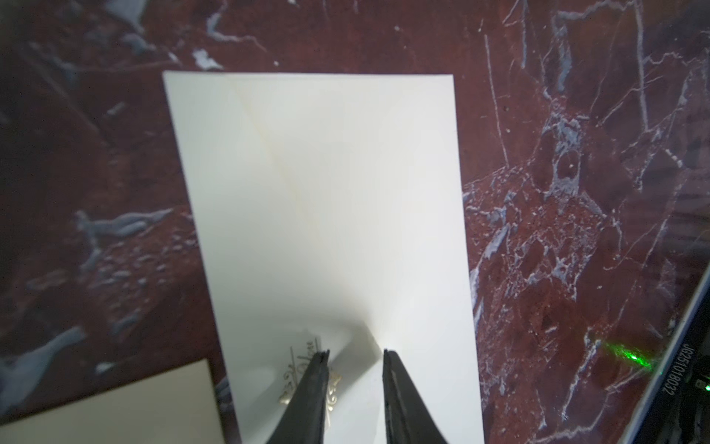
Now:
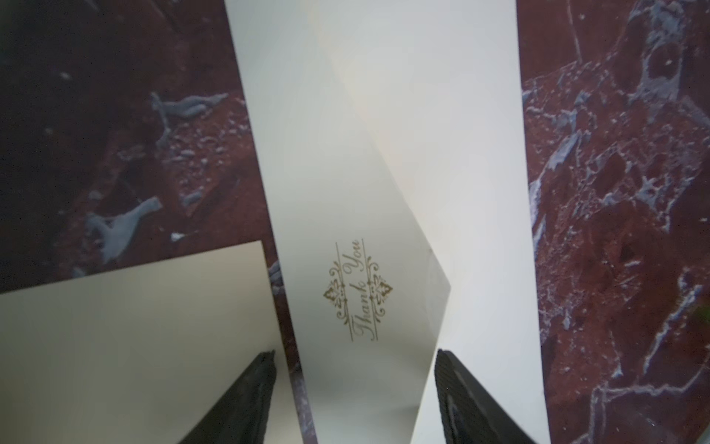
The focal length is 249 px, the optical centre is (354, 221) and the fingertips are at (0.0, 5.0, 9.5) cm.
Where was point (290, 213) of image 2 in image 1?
[236, 324]
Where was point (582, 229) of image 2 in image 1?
[513, 306]
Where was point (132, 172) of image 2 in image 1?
[46, 302]
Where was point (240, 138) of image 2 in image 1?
[186, 253]
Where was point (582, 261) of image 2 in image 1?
[513, 333]
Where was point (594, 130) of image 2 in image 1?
[520, 222]
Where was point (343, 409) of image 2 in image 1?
out of view
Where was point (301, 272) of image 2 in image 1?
[252, 381]
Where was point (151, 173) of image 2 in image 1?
[72, 300]
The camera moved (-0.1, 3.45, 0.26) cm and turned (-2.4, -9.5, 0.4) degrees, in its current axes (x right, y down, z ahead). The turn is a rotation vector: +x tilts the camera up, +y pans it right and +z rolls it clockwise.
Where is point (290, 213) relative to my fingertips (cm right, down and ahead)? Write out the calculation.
Same point in image 1: (236, 324)
Lens distortion: small
Corrected for the turn = (236, 324) rotated by (2.4, 9.5, -0.4) degrees = (285, 307)
Disparity in y = 307 - 213 = 94 px
Pixels from centre = 307 - 221 = 86 px
Depth = (focal length · move down - pixels from centre · move ahead) / disparity = (249 · 3.45 - 86 · 0.26) / 94 = (859.05 - 22.36) / 94 = 836.69 / 94 = 8.9 cm
Right of the camera = (x - centre x) · depth / focal length = (290 - 354) · 8.9 / 249 = -2.3 cm
Down from the camera = (y - centre y) · depth / focal length = (213 - 221) · 8.9 / 249 = -0.3 cm
Offset = (right, down, depth) - fingertips = (-2.3, -0.3, 8.9) - (0.0, 5.0, 9.5) = (-2.3, -5.3, -0.6) cm
Between the fingers? no
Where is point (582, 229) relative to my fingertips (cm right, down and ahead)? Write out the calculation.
Same point in image 1: (513, 306)
Lens distortion: small
Corrected for the turn = (513, 306) rotated by (2.4, 9.5, -0.4) degrees = (576, 304)
Disparity in y = 304 - 229 = 75 px
Pixels from centre = 304 - 221 = 83 px
Depth = (focal length · move down - pixels from centre · move ahead) / disparity = (249 · 3.45 - 83 · 0.26) / 75 = (859.05 - 21.58) / 75 = 837.47 / 75 = 11.2 cm
Right of the camera = (x - centre x) · depth / focal length = (582 - 354) · 11.2 / 249 = 10.3 cm
Down from the camera = (y - centre y) · depth / focal length = (229 - 221) · 11.2 / 249 = 0.4 cm
Offset = (right, down, depth) - fingertips = (10.3, 0.4, 11.2) - (0.0, 5.0, 9.5) = (10.3, -4.6, 1.7) cm
Between the fingers? no
